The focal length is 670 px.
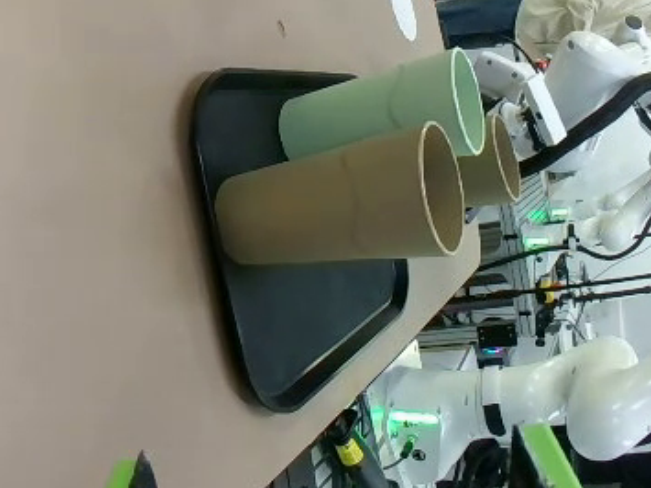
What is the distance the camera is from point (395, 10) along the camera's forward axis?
2.926 feet

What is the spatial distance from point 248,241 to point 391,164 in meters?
0.12

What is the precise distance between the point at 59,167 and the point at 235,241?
0.483ft

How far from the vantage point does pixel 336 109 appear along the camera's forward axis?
0.52m

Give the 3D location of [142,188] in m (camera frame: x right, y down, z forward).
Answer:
(-0.113, -0.034, 0.399)

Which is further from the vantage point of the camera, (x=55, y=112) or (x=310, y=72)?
(x=310, y=72)

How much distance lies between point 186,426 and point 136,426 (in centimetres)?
4.5

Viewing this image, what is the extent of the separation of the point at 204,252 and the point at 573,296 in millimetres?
2278

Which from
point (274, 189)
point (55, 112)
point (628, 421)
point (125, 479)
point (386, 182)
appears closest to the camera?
point (125, 479)

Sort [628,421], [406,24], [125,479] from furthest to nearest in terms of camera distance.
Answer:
[406,24] → [628,421] → [125,479]

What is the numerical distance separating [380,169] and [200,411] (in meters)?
0.19

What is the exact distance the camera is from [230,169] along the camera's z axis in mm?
483

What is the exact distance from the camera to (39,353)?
1.026 ft

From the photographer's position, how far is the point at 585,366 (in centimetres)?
90.4

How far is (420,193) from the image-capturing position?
38.0 centimetres

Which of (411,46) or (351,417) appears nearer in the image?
(351,417)

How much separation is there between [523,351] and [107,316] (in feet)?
7.22

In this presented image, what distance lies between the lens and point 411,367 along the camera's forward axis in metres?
1.04

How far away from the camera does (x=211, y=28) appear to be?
1.587ft

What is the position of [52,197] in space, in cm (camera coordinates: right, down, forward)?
(-14.5, -2.4, 33.3)

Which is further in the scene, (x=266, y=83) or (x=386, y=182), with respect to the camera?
(x=266, y=83)

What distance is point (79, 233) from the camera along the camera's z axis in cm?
34.8

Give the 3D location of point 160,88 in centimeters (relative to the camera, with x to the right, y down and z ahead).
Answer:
(-10.9, -10.2, 42.3)
